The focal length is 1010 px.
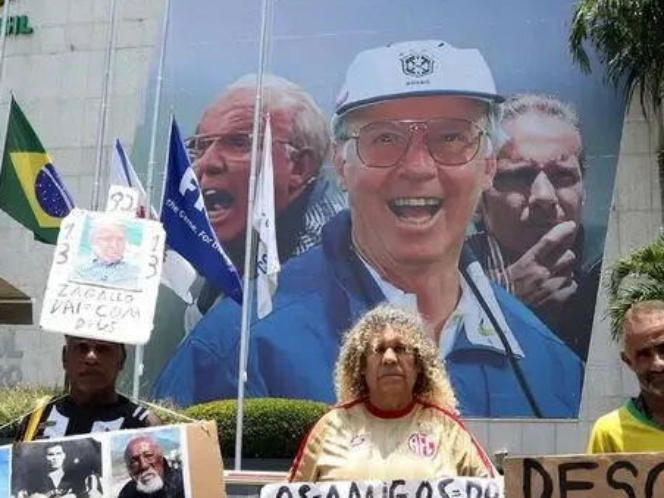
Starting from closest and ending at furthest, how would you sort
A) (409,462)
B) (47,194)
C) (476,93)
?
(409,462)
(47,194)
(476,93)

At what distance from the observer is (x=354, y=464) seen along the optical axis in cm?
340

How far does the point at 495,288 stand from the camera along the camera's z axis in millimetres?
18950

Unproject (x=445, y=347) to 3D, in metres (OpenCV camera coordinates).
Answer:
(2.15, 1.85, 18.99)

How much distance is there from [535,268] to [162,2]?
10.4 m

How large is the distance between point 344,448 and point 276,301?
666 inches

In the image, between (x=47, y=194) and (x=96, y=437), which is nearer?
(x=96, y=437)

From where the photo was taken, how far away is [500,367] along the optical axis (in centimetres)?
1877

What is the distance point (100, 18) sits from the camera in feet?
76.3

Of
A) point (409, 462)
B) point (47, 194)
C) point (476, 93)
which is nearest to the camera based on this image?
point (409, 462)

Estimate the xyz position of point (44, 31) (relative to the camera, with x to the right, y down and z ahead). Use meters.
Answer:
(-6.67, -5.06, 23.60)

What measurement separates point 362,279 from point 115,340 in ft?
52.9

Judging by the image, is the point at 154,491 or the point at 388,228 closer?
the point at 154,491

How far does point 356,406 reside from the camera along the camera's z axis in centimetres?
354

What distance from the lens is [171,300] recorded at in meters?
21.0

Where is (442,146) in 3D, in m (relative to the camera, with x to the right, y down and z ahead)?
(2.18, -2.02, 19.67)

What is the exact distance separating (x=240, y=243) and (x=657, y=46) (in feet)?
29.6

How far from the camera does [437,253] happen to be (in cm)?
1940

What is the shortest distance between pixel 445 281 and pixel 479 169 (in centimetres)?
228

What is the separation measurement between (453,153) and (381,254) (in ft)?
8.00

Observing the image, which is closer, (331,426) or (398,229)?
(331,426)

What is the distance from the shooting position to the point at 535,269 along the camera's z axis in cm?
1890

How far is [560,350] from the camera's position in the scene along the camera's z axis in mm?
18658
